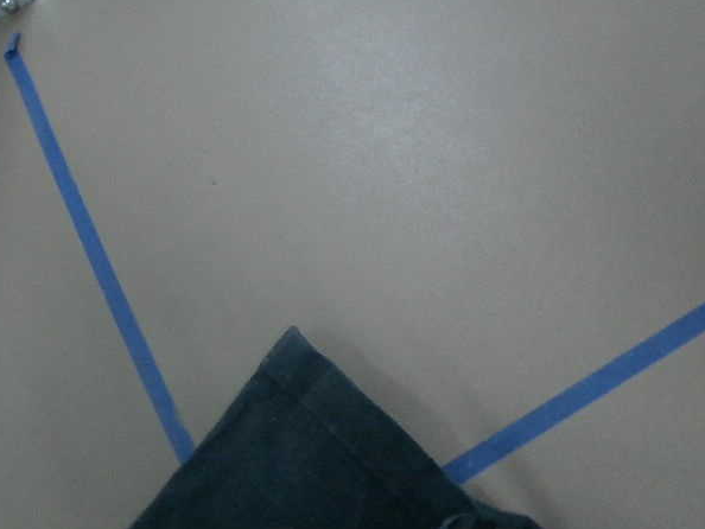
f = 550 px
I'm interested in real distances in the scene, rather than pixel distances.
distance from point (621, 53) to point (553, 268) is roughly 12.4 cm
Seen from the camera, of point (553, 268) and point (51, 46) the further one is point (51, 46).
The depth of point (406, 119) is 29.4 cm.
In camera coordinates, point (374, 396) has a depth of 25.4 cm.
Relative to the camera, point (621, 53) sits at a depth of 28.7 cm.
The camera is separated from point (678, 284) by 24.9 cm.
